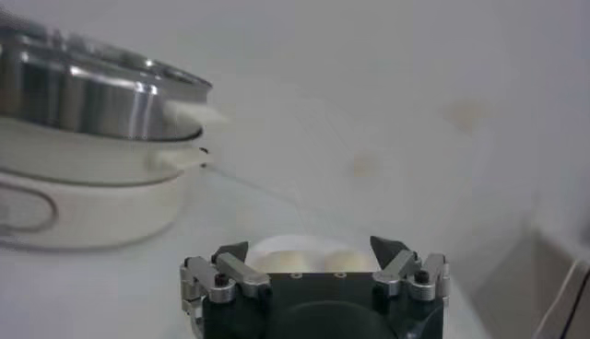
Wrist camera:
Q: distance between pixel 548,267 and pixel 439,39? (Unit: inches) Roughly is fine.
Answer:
My estimate is 21 inches.
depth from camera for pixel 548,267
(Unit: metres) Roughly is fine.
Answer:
Around 0.63 metres.
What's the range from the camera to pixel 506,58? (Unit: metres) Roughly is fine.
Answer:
Roughly 0.58 metres from the viewpoint.
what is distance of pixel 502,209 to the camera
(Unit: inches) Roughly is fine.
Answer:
Somewhere near 25 inches.
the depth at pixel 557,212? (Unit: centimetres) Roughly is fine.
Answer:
Approximately 61 centimetres.
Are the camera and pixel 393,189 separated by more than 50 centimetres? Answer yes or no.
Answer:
yes
